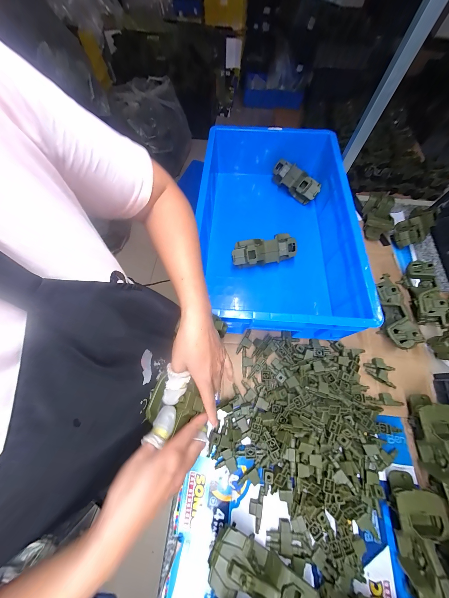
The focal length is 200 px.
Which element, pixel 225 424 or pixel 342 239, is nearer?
pixel 225 424

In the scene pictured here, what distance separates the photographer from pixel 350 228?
0.492 m

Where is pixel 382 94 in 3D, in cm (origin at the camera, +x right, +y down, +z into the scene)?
(34.0, -44.0, 43.3)

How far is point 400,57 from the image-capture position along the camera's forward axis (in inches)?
14.41

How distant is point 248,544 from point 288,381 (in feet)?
0.888

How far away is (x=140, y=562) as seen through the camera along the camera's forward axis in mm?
825

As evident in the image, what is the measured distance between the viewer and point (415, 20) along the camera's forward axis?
1.091 feet

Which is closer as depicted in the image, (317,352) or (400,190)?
(317,352)

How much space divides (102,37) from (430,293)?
9.447 feet

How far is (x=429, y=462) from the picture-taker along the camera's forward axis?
1.317 feet

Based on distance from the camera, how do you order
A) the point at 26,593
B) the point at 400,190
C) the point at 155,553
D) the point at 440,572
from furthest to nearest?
the point at 400,190 > the point at 155,553 > the point at 440,572 > the point at 26,593

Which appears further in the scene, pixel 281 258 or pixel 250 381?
pixel 281 258

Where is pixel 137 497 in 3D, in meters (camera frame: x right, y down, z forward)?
(-0.082, 0.187, 0.190)

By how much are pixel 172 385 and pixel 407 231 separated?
0.751 metres

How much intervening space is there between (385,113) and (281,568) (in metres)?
2.534

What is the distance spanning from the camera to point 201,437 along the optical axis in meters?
0.260

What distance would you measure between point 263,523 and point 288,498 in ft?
0.217

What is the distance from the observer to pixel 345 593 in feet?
1.094

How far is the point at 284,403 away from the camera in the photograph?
433mm

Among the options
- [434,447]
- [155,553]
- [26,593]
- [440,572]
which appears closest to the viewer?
[26,593]

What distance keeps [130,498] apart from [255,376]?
338 millimetres

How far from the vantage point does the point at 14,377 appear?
134 mm

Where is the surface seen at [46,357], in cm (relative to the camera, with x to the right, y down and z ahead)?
(-12.7, 4.2, 14.4)
